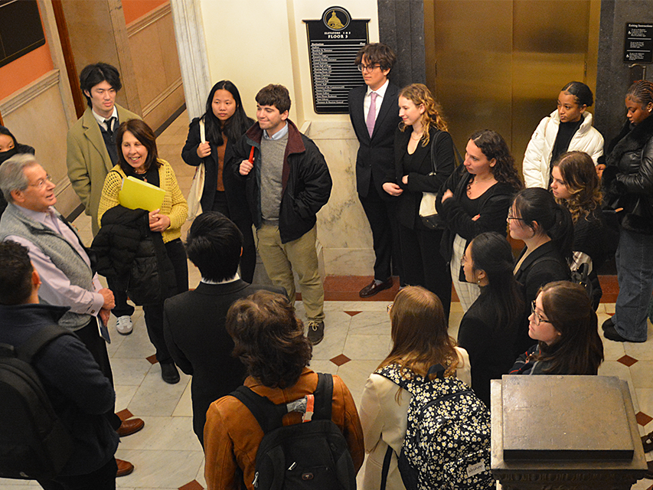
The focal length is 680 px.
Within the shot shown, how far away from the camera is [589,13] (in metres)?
5.50

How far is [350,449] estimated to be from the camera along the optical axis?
270cm

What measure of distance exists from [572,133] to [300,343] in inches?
131

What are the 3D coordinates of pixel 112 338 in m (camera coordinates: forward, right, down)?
(5.75, -1.79, 0.78)

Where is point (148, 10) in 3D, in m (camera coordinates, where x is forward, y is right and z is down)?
(10.53, -2.72, -3.60)

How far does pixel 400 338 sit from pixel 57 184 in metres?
6.11

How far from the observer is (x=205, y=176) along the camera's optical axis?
5.47 metres

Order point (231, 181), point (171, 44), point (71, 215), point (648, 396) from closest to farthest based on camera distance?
point (648, 396) → point (231, 181) → point (71, 215) → point (171, 44)

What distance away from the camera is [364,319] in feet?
18.7

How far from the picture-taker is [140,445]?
4502 millimetres

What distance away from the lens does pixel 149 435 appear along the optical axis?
15.0 feet

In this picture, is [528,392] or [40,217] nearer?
[528,392]

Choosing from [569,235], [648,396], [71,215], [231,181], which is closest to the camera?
[569,235]

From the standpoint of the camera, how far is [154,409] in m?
4.84

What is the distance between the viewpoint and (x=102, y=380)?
306 cm

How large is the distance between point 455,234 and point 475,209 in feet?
0.94

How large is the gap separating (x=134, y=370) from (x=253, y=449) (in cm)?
304

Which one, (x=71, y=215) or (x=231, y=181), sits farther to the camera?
(x=71, y=215)

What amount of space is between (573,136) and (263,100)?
2282 millimetres

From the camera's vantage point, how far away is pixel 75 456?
3.16 m

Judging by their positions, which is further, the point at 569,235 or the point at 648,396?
the point at 648,396

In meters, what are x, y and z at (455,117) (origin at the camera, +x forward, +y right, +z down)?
(6.12, 1.17, -1.15)

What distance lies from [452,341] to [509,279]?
1.73 feet
